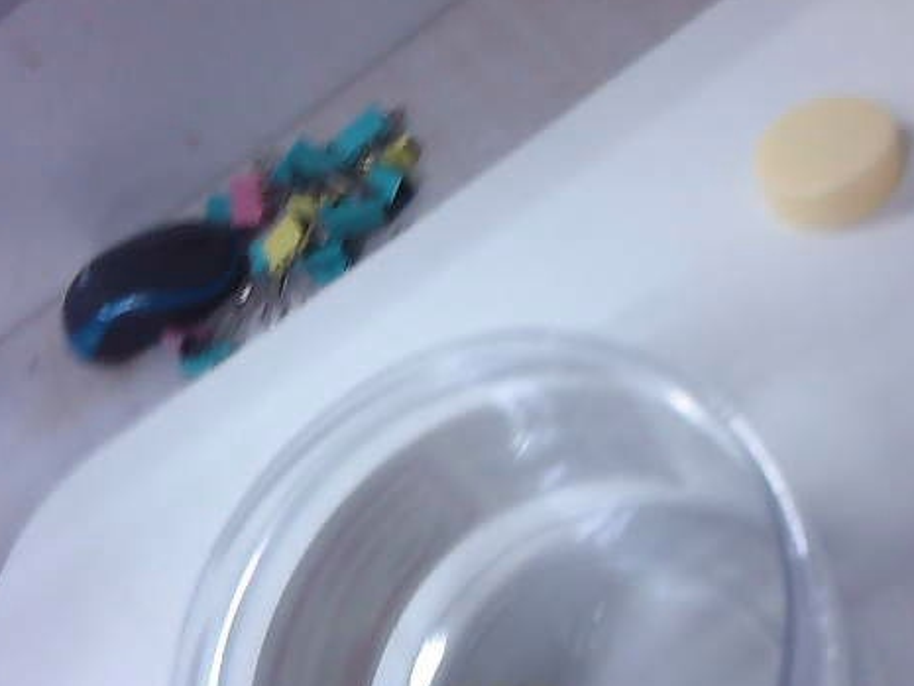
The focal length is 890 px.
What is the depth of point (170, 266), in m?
0.418
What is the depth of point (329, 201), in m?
0.412
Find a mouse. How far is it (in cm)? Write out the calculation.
Location: (156, 284)
Opposite edges: (66, 330), (249, 235)
Size in the image = √((249 - 66)² + (330 - 235)²) = 206 px
True size ≈ 9.8 cm
Distance = focal length × true size / size in the image = 890 × 9.8 / 206 = 42.3 cm
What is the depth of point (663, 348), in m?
0.218
